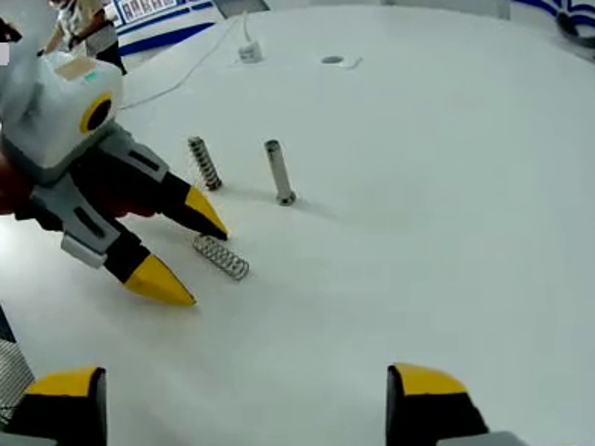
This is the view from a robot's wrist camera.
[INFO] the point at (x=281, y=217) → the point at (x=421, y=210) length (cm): 11.4
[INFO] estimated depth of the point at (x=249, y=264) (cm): 23.4
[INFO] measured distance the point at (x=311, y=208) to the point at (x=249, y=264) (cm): 7.0
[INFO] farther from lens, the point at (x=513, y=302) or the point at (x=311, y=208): point at (x=311, y=208)
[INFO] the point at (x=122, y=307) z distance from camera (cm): 22.1
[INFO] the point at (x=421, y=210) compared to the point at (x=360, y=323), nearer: point at (x=360, y=323)
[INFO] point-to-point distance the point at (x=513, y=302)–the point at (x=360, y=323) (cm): 10.8
